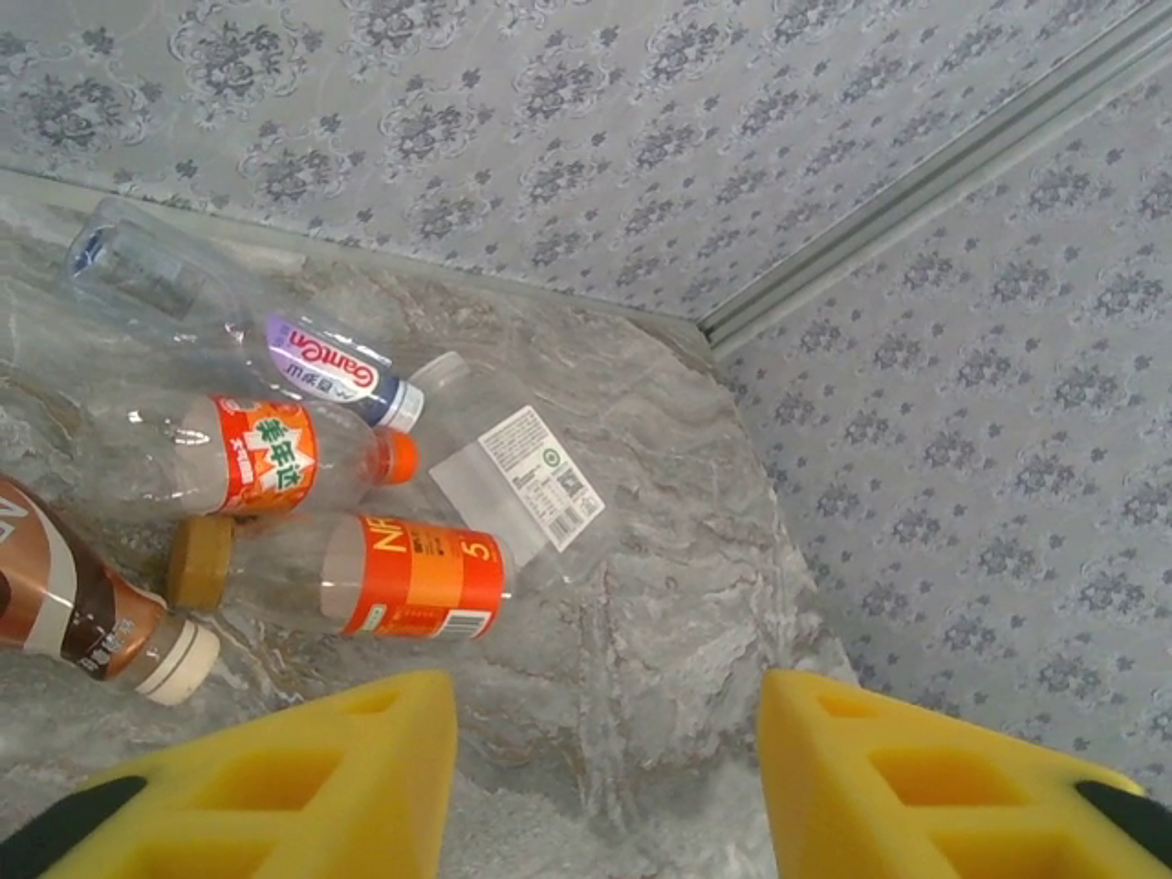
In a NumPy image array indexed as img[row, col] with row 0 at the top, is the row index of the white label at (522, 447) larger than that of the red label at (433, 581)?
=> No
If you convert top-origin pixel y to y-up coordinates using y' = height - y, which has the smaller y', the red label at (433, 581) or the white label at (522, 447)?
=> The red label
